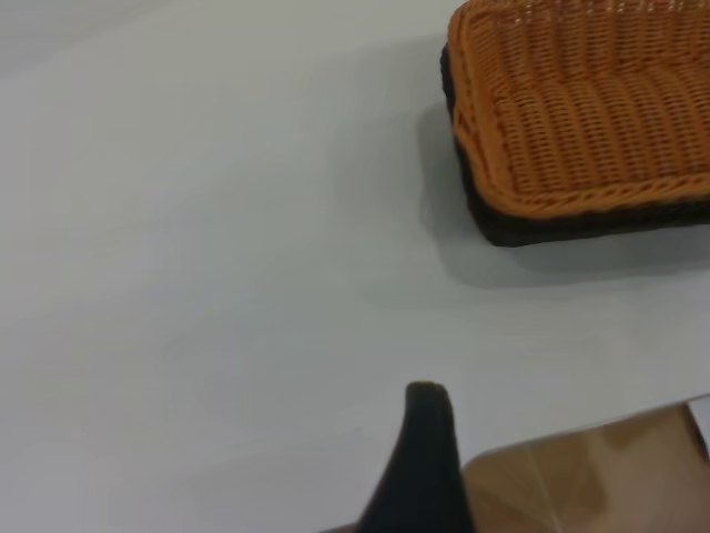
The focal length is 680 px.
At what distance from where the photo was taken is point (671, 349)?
55.0 centimetres

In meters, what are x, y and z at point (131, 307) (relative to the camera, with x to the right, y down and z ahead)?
(-0.191, 0.027, 0.564)

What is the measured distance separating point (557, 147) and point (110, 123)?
0.414m

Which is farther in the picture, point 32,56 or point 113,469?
point 32,56

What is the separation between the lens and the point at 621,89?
56.9 centimetres

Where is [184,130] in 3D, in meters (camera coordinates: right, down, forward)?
(-0.171, -0.138, 0.655)

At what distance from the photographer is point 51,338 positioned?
1.798ft

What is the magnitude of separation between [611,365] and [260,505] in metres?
0.293

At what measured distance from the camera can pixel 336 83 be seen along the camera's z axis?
684mm

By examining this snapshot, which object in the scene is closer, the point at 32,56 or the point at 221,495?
the point at 221,495

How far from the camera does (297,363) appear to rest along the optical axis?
1.790ft

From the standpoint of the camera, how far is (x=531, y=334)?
559mm

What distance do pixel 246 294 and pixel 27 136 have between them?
272mm

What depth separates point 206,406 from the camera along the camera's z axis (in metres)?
0.526

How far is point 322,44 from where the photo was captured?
709 mm

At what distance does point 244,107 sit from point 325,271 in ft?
0.661

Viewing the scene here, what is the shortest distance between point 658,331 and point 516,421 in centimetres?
14.4

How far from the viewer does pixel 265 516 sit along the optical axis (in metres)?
0.488

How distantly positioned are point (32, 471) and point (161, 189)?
0.259 metres

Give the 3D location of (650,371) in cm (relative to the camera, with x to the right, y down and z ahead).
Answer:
(22.7, 7.7, 54.1)
